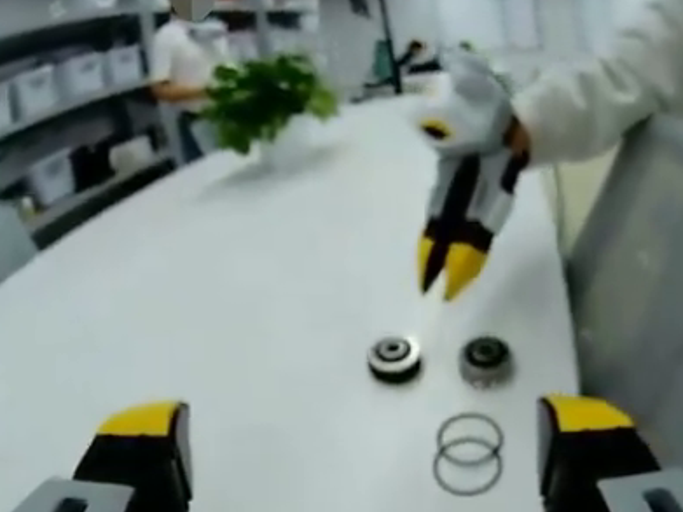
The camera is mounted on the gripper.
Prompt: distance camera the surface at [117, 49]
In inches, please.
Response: 69.2 in.

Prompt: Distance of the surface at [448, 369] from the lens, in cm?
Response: 27.9 cm.

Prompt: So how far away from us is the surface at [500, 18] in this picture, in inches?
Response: 154.5 in.

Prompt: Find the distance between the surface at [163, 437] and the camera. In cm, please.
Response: 8.4 cm.

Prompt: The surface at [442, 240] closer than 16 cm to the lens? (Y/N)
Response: N.

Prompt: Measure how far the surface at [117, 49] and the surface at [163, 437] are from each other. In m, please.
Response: 2.536 m.

